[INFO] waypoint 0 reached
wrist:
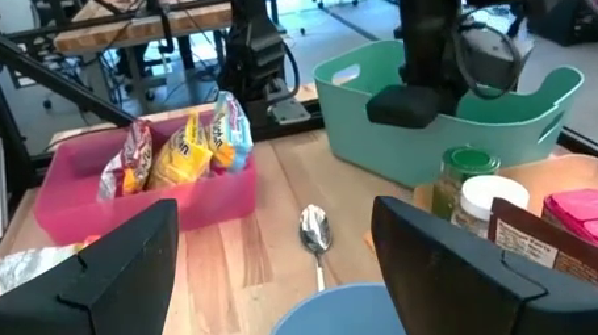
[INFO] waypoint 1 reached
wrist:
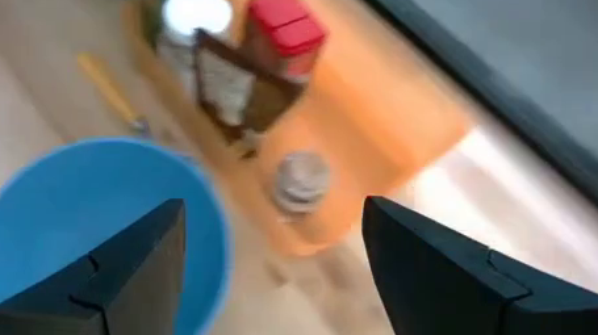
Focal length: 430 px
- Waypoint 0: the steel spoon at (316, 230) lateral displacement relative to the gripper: Right by 6 cm
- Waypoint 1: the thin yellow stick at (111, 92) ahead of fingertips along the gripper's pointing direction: 28 cm
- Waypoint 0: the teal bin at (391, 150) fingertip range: 42 cm
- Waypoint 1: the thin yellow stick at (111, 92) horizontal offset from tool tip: Left by 13 cm
